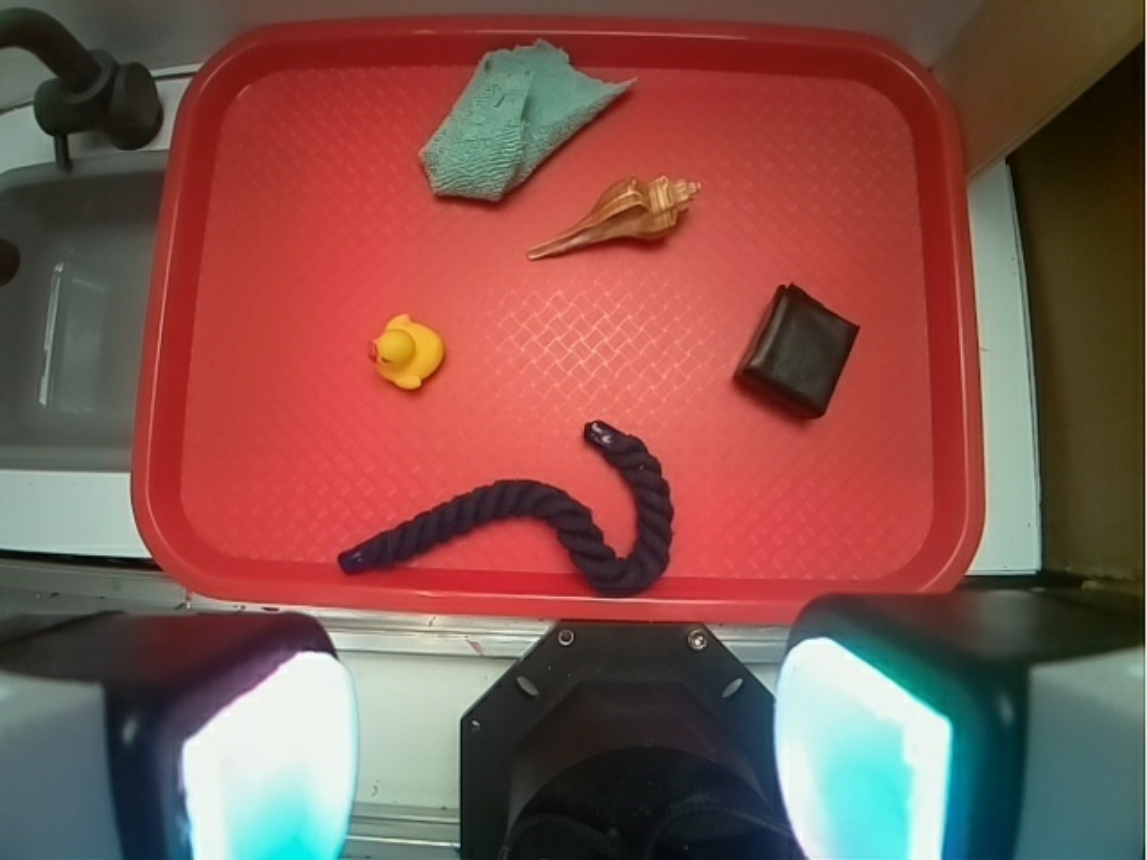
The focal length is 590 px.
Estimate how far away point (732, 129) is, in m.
0.31
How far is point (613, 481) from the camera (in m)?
0.29
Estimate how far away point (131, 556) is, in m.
0.30
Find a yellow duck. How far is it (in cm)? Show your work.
Pixel: (407, 350)
Opposite edges: (384, 376), (428, 329)
Apparent size = √((428 - 384)² + (376 - 329)²) = 64 px
Actual size ≈ 3.1 cm
Depth = focal length · actual size / apparent size = 590 · 3.1 / 64 = 28.6 cm
